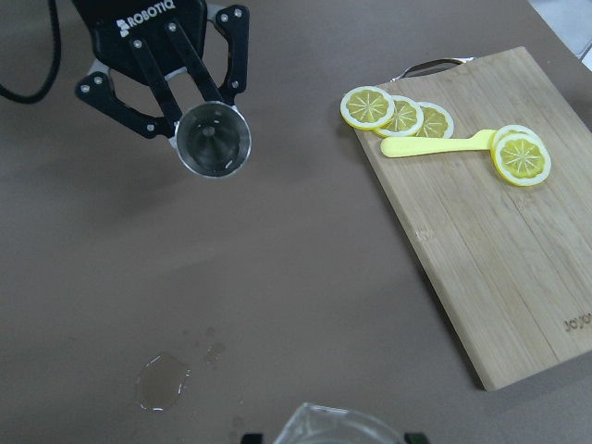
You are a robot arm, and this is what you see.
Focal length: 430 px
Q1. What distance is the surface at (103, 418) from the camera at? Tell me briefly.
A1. 13.7 inches, roughly.

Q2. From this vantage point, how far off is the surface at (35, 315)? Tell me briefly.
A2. That's 15.1 inches.

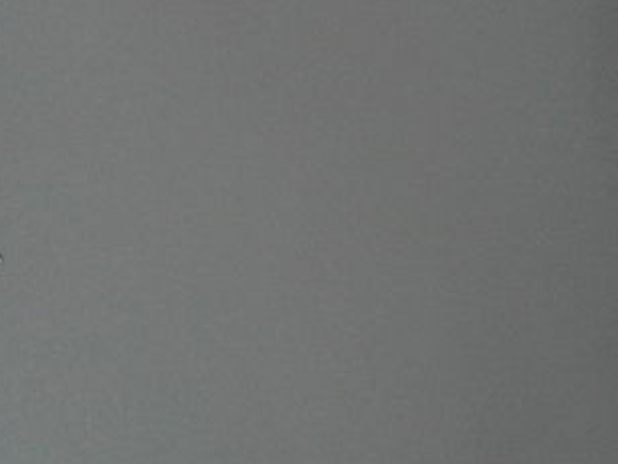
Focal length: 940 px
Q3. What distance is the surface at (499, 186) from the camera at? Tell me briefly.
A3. 14.4 inches, roughly.

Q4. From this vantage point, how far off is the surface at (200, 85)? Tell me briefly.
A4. That's 14.3 inches.

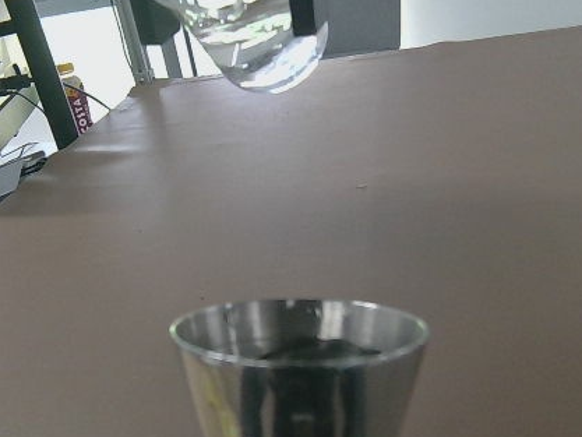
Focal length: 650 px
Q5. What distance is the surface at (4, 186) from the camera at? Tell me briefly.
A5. 40.5 inches, roughly.

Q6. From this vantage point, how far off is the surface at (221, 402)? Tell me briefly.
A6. That's 4.2 inches.

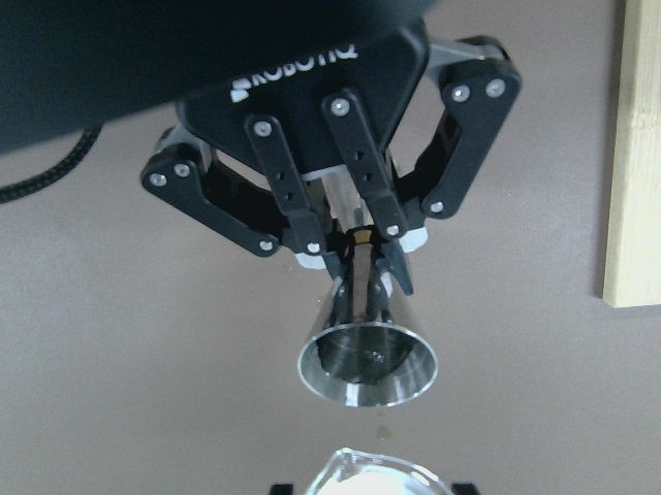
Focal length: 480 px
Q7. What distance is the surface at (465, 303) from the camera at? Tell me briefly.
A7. 15.3 inches, roughly.

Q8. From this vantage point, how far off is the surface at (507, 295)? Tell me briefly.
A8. That's 15.2 inches.

